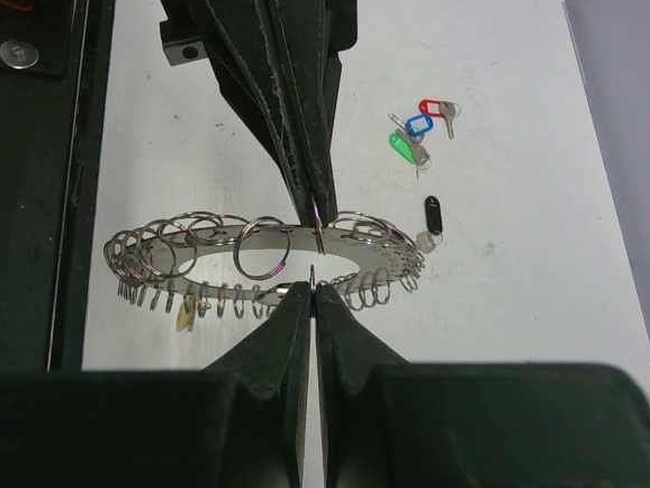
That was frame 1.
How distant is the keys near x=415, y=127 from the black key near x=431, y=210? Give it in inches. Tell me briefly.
About 4.3 inches.
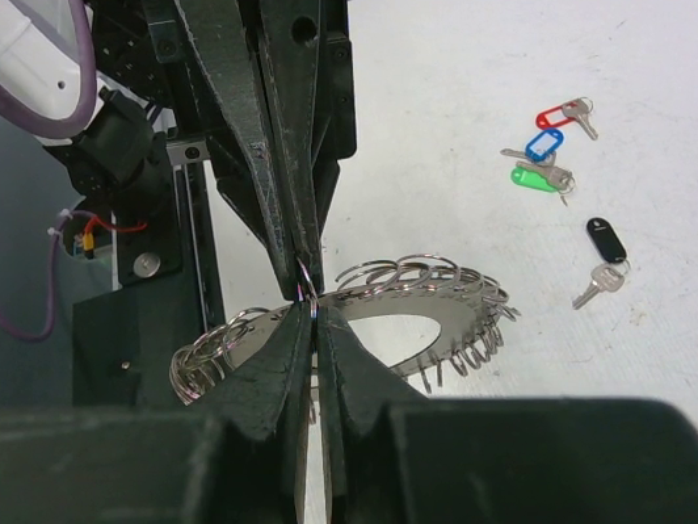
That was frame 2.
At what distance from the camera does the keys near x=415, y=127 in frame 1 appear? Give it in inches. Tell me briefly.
21.6 inches from the camera.
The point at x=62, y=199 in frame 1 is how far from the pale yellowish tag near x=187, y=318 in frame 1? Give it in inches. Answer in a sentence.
It's about 5.9 inches.
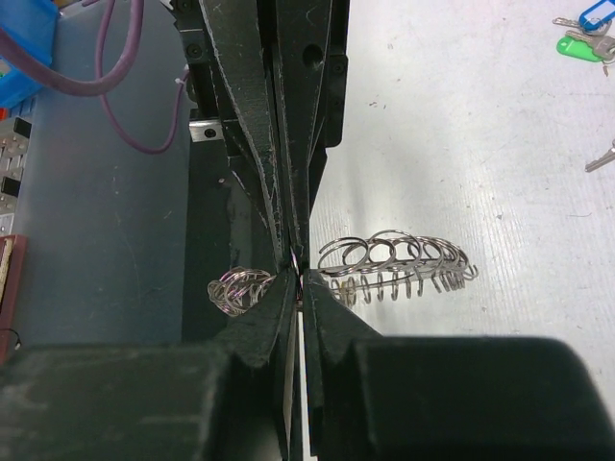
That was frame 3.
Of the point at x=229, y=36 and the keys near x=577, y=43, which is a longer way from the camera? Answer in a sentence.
The farther one is the keys near x=577, y=43.
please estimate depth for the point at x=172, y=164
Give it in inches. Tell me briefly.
Maybe 21.9 inches.
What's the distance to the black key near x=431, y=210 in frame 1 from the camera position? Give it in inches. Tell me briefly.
20.6 inches.
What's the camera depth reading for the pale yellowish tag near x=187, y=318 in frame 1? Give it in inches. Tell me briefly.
Depth: 15.3 inches.
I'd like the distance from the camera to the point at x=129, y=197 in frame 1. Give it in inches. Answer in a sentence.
The camera is 15.7 inches from the point at x=129, y=197 in frame 1.
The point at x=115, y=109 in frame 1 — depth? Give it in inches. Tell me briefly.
16.3 inches or so.
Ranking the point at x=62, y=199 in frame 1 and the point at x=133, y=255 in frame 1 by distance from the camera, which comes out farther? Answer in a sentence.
The farther one is the point at x=62, y=199 in frame 1.
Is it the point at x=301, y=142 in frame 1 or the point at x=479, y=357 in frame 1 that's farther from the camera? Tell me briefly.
Looks like the point at x=479, y=357 in frame 1.
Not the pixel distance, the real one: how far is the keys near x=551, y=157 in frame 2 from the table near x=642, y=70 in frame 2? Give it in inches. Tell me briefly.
Close to 6.1 inches.
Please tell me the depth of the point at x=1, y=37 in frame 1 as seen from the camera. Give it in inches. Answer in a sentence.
The camera is 15.2 inches from the point at x=1, y=37 in frame 1.
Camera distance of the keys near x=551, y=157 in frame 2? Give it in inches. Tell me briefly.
20.7 inches from the camera.
